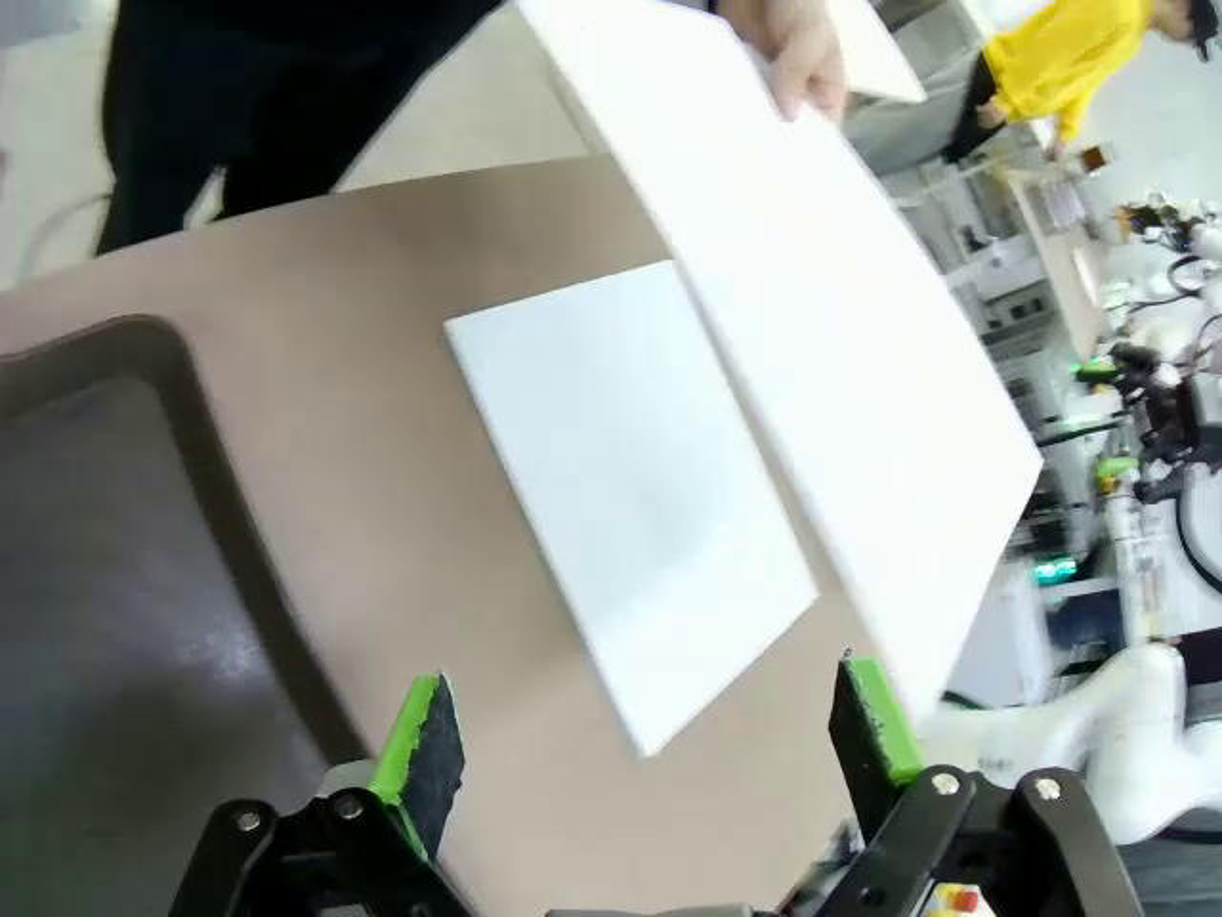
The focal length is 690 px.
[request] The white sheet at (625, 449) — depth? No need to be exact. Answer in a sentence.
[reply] The camera sees the white sheet at (625, 449) at a depth of 46 centimeters.
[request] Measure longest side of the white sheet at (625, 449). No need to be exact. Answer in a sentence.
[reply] The longest visible dimension of the white sheet at (625, 449) is 30 centimeters.
